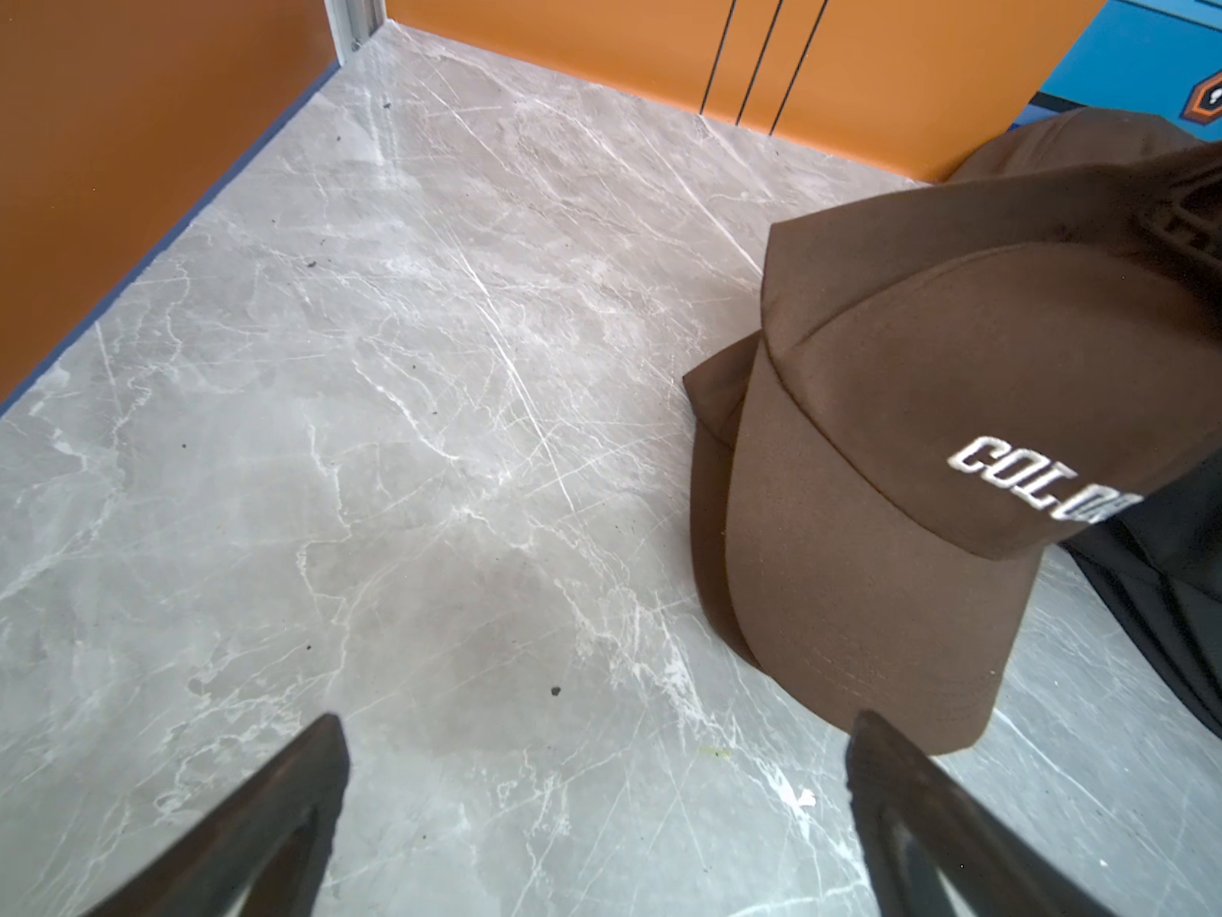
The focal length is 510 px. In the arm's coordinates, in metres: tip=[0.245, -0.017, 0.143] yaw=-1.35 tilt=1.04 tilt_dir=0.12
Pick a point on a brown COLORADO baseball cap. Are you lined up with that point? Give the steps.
Brown COLORADO baseball cap: pixel (993, 367)
Where the gripper would land if lowered straight down: (544, 770)
Offset right in the image ≈ 0.135 m
Offset up in the image ≈ 0.107 m
Image right, in the arm's axes = (cos(yaw), sin(yaw)) = (cos(-1.35), sin(-1.35)) = (0.219, -0.976)
Image up, in the arm's axes = (-sin(yaw), cos(yaw)) = (0.976, 0.219)
Move = offset right × image right + offset up × image up = 0.135 × (0.219, -0.976) + 0.107 × (0.976, 0.219) = (0.134, -0.108) m
Target = tip + move = (0.245, -0.017) + (0.134, -0.108) = (0.379, -0.125) m
Length of the move = √(0.134² + (-0.108)²) = 0.172 m
Lined up (within 0.02 m)? 0.172 ≥ 0.02, so no
